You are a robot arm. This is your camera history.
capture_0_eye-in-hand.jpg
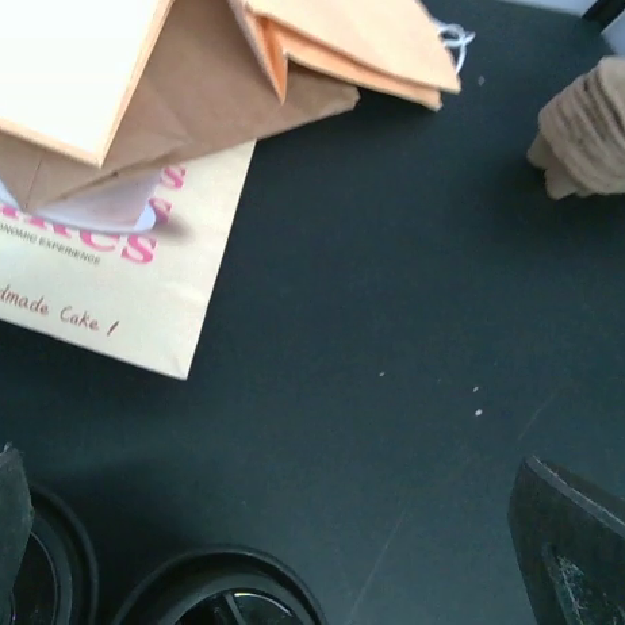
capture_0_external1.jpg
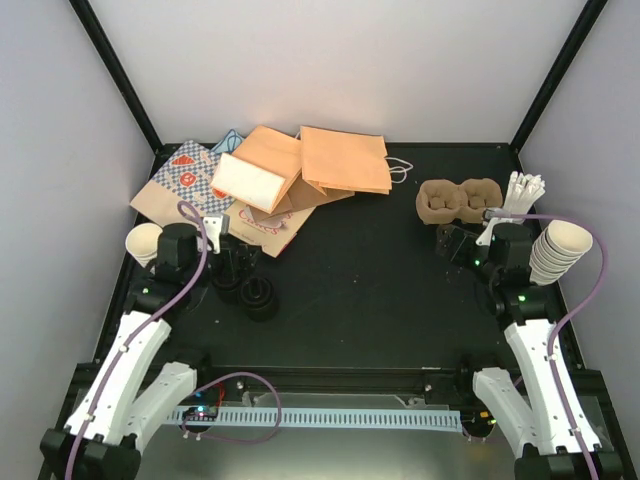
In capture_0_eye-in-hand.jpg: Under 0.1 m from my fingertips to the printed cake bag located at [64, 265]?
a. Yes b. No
b
